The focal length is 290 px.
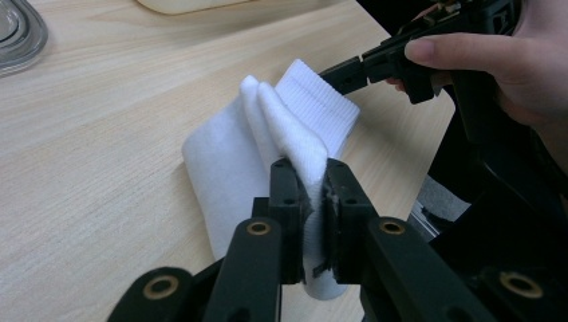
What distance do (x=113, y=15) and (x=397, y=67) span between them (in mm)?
204

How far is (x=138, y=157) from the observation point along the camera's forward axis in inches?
6.40

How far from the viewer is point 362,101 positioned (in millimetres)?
300

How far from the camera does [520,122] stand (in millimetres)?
198

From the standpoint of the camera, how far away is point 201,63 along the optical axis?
8.65 inches

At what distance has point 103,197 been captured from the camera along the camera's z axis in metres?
0.144

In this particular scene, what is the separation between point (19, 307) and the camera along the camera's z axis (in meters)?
0.112

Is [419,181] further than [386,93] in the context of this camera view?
No

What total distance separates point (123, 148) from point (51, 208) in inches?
1.76

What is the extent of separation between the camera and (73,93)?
16.2 cm

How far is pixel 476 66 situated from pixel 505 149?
0.655 feet

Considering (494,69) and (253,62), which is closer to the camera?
(494,69)

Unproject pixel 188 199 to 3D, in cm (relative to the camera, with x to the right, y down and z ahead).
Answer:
(-5.4, 2.2, 16.5)

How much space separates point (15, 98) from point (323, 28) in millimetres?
290

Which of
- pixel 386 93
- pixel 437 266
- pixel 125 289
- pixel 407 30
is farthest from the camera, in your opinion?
pixel 386 93

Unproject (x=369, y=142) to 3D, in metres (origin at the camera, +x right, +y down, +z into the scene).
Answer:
(0.079, -0.017, 0.272)

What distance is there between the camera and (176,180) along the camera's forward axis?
16.7cm

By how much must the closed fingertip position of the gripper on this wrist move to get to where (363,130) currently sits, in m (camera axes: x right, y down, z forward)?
(0.066, -0.036, 0.164)

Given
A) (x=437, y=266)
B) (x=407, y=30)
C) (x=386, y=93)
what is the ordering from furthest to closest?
(x=386, y=93)
(x=407, y=30)
(x=437, y=266)

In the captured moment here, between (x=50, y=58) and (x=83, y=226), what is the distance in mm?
103

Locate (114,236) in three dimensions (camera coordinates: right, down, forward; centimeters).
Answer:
(-8.1, 3.6, 13.9)

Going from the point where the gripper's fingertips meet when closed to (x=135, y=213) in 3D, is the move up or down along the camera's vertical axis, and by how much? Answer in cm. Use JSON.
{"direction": "down", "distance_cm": 2.0}

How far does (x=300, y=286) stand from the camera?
17.1 centimetres

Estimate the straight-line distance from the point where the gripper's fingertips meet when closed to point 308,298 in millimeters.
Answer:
92

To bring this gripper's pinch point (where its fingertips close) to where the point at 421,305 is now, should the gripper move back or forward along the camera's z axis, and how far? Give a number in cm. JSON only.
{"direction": "back", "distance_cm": 6.6}

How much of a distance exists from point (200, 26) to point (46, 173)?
161 mm

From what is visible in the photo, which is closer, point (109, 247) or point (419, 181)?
point (109, 247)
